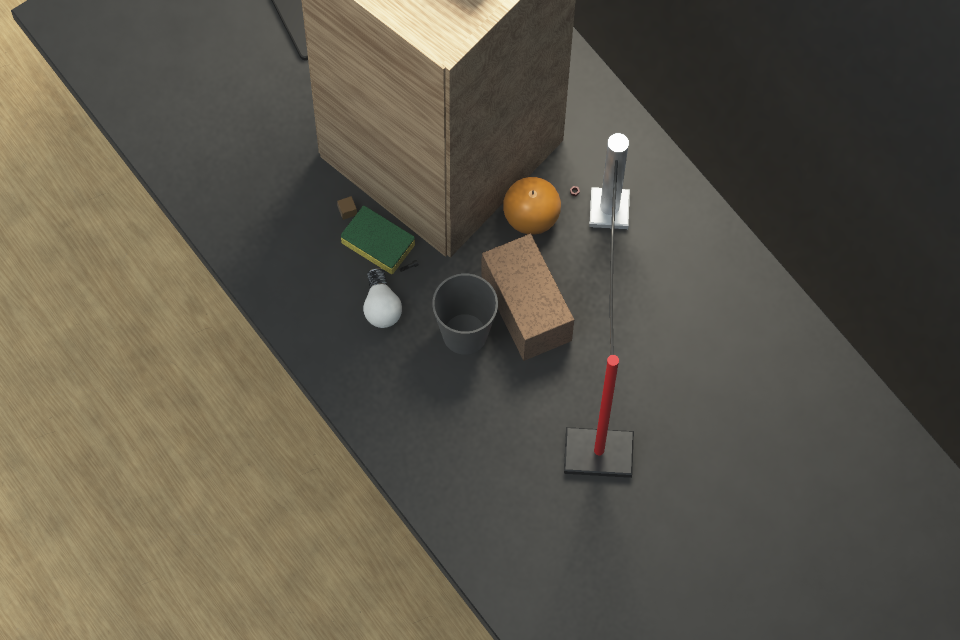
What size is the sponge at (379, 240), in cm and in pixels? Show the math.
Physical size ≈ 9.8 cm
Edges: (350, 222), (405, 257)
Size in the image = √((405 - 350)² + (257 - 222)²) = 65 px
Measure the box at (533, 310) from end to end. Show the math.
Physical size ≈ 16.4 cm
Edges: (501, 245), (552, 348)
Size in the image = √((552 - 501)² + (348 - 245)²) = 115 px
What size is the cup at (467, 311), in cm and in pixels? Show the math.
Physical size ≈ 11.0 cm
Edges: (455, 275), (480, 348)
Size in the image = √((480 - 455)² + (348 - 275)²) = 77 px
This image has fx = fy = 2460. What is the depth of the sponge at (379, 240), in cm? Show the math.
Depth = focal length · physical size / size in the image = 2460 · 9.8 / 65 = 370.9 cm
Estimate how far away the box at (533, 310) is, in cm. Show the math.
Depth = focal length · physical size / size in the image = 2460 · 16.4 / 115 = 350.8 cm
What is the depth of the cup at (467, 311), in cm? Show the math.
Depth = focal length · physical size / size in the image = 2460 · 11.0 / 77 = 351.4 cm
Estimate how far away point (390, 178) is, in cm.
349.6
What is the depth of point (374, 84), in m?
3.27
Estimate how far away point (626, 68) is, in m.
4.26
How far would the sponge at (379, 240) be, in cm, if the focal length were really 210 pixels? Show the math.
Depth = focal length · physical size / size in the image = 210 · 9.8 / 65 = 31.7 cm
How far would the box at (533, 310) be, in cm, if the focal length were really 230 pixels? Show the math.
Depth = focal length · physical size / size in the image = 230 · 16.4 / 115 = 32.8 cm
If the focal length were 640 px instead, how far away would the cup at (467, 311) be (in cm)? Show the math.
Depth = focal length · physical size / size in the image = 640 · 11.0 / 77 = 91.4 cm
